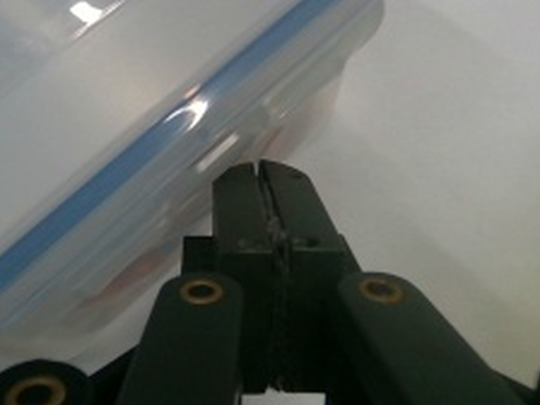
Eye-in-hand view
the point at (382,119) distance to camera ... 15.9 centimetres
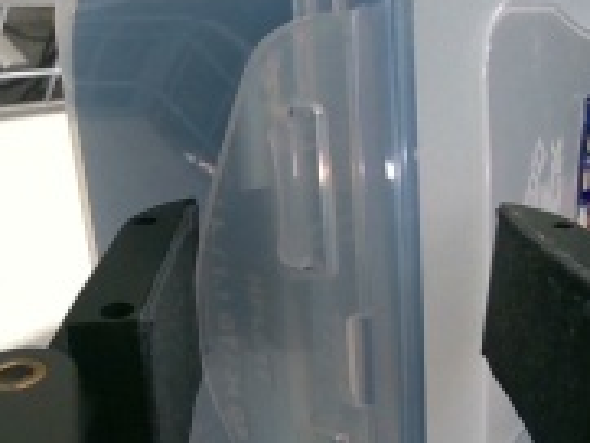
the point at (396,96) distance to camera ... 9.9 centimetres
